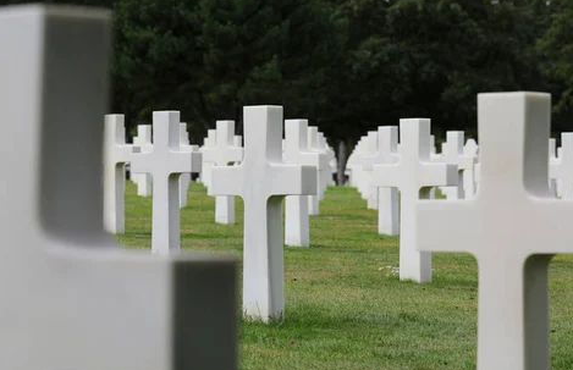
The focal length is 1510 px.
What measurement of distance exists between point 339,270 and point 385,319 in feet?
13.2

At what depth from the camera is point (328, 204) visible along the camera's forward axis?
29.6 meters

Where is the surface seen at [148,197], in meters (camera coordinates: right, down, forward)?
(-2.58, 0.23, 28.19)

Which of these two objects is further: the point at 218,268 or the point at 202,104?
the point at 202,104

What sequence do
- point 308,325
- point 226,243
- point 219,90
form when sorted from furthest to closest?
1. point 219,90
2. point 226,243
3. point 308,325

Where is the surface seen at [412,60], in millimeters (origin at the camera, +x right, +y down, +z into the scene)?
(4602, -4558, 55433)

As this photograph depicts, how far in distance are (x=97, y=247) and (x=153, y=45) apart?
151 ft

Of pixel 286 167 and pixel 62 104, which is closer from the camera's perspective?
pixel 62 104

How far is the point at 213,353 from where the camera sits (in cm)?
249

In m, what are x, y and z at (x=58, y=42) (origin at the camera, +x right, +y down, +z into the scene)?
(-0.38, -0.24, 2.53)

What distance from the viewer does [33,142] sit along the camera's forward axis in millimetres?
2567

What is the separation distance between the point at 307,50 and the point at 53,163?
154 feet

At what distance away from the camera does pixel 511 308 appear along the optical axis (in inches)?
202

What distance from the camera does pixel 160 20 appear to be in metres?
49.7

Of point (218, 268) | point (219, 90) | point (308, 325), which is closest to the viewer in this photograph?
point (218, 268)

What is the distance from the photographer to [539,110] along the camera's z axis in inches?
207

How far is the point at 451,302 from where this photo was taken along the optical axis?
12148mm

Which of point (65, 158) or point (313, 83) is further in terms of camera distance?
point (313, 83)

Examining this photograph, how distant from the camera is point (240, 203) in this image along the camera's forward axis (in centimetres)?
2921

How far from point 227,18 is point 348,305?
36832 mm

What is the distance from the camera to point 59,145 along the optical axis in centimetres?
258

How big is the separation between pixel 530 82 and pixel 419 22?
5266 mm

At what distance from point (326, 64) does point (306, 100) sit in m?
3.15
